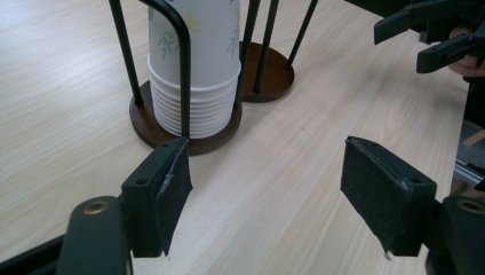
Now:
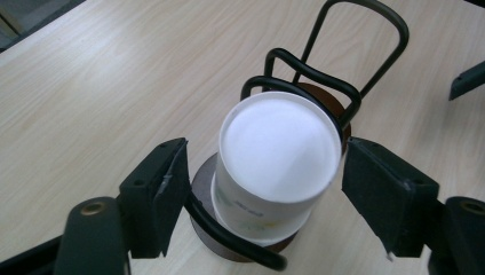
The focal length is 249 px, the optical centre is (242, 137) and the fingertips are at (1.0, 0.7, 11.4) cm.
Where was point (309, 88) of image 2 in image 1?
[259, 45]
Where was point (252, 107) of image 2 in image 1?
out of view
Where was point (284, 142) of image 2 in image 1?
out of view
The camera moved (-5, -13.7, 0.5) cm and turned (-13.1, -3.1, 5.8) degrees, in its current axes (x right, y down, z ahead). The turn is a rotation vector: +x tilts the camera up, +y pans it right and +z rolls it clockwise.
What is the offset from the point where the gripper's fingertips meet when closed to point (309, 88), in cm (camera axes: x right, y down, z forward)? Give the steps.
Match in image 1: (259, 45)
Lens distortion: small
Corrected for the turn = (259, 45) rotated by (13.1, 3.1, -5.8) degrees = (262, -30)
Shift in y = -30 - 88 = -118 px
Pixels from centre = -30 - 137 = -167 px
Depth = (focal length × move down - pixels from centre × move ahead) / shift = (249 × (-13.7) - (-167) × 0.5) / (-118) = (-3411.3 - (-83.5)) / (-118) = -3327.8 / (-118) = 28.2 cm
Right of the camera = (x - centre x) × depth / focal length = (309 - 242) × 28.2 / 249 = 7.6 cm
Down from the camera = (y - centre y) × depth / focal length = (88 - 137) × 28.2 / 249 = -5.5 cm
From the fingertips = (right, down, depth) - fingertips = (7.6, -5.5, 28.2) - (1.0, 0.7, 11.4) = (6.6, -6.2, 16.8) cm
Is that point where the fingertips would close? no
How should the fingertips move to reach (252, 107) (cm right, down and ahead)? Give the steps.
Match in image 1: out of view, so can't triangulate
Depth by eye ≈ 12.0 cm
Right of the camera = (x - centre x) × depth / focal length = (252 - 242) × 12.0 / 249 = 0.5 cm
Down from the camera = (y - centre y) × depth / focal length = (107 - 137) × 12.0 / 249 = -1.4 cm
From the fingertips = (right, down, depth) - fingertips = (0.5, -1.4, 12.0) - (1.0, 0.7, 11.4) = (-0.5, -2.1, 0.6) cm
Is that point where the fingertips would close? no
